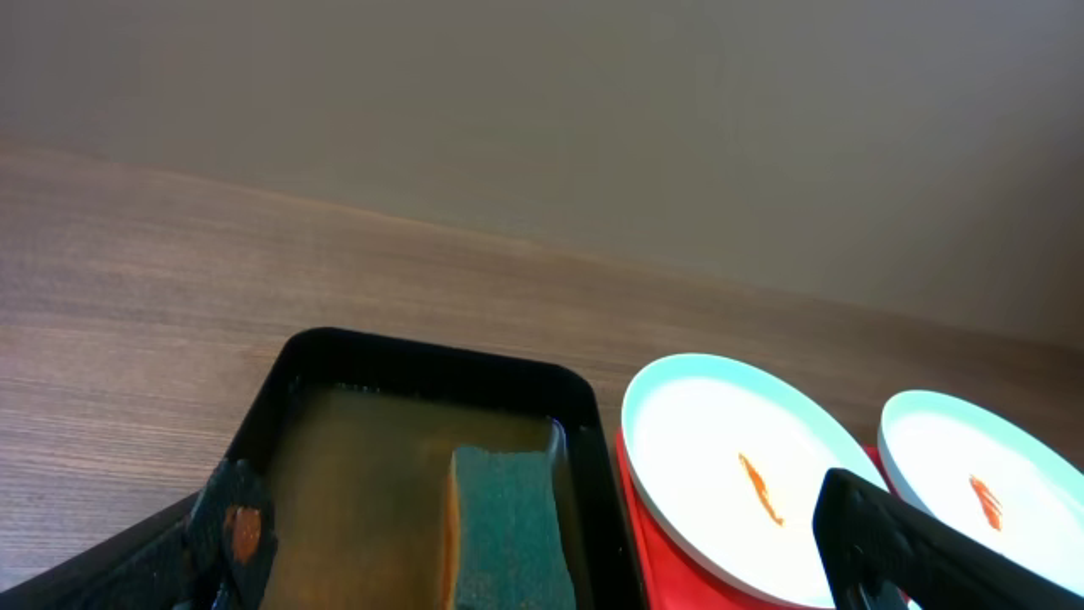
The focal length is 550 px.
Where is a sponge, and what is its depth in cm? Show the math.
Pixel: (505, 570)
Edges: (446, 528), (558, 528)
Size in pixels = 558 - 446 = 112 px
Actual size ≈ 5.3 cm
Distance from the camera = focal length · actual size / size in pixels = 550 · 5.3 / 112 = 26.0 cm
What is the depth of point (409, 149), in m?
0.563
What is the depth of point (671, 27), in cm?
53.0
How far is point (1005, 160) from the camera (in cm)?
64.1
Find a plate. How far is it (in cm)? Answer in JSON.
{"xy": [735, 443], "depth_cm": 37.7}
